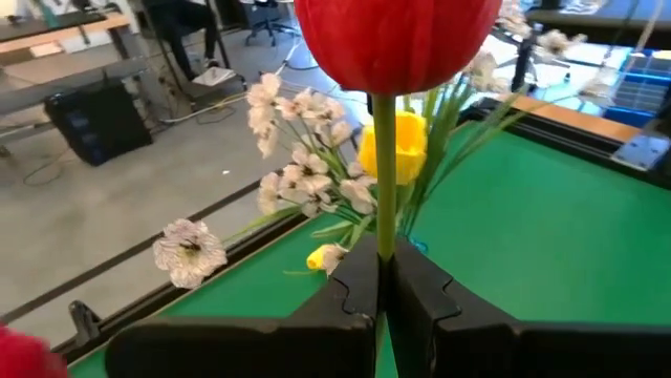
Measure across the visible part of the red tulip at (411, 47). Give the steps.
Real size: about 3.4 cm
Opposite edges: (308, 47), (479, 47)
Apparent size = 479 - 308 = 171 px
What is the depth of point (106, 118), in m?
2.59
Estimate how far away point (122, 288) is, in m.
1.67
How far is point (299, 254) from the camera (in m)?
0.52
